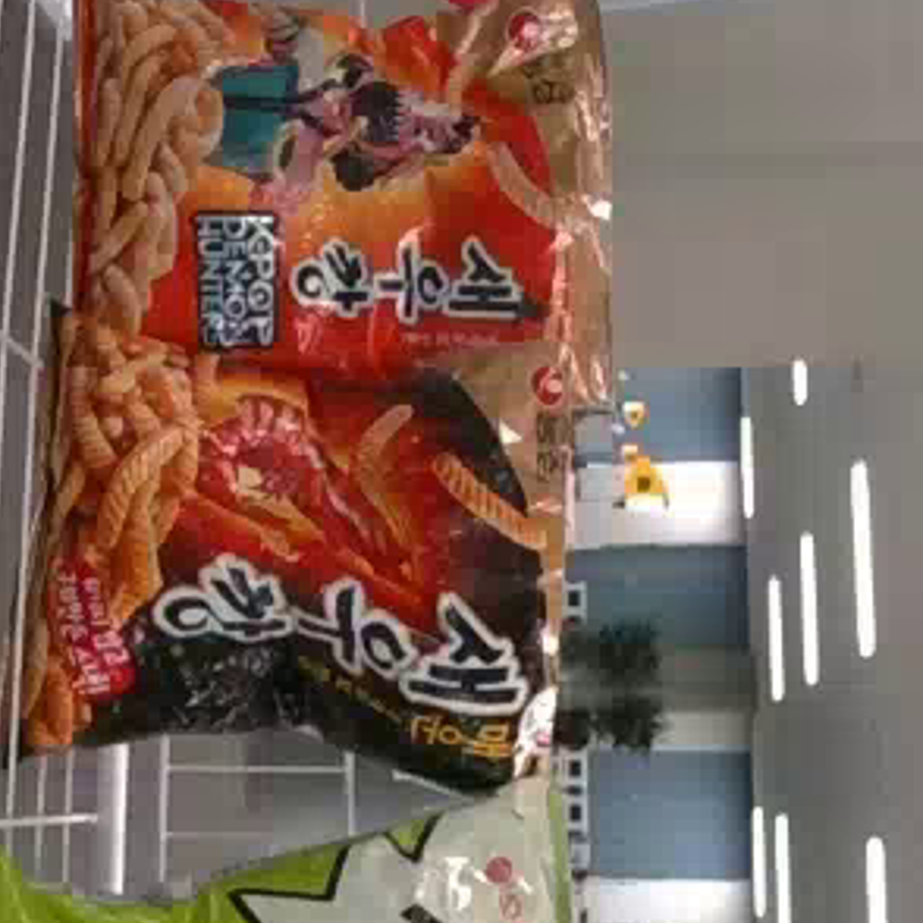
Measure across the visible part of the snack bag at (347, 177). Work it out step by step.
True size ≈ 19.9 cm
Endpoints: (80, 175), (608, 179)
Size in pixels = sqrt((608 - 80)^2 + (179 - 175)^2) = 528 px
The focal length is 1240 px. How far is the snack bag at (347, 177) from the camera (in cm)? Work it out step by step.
Distance = focal length * true size / size in pixels = 1240 * 19.9 / 528 = 46.7 cm
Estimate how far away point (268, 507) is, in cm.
42.8
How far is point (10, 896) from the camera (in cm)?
39.5
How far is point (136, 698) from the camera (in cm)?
43.2
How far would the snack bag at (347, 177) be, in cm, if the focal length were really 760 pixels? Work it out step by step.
Distance = focal length * true size / size in pixels = 760 * 19.9 / 528 = 28.6 cm
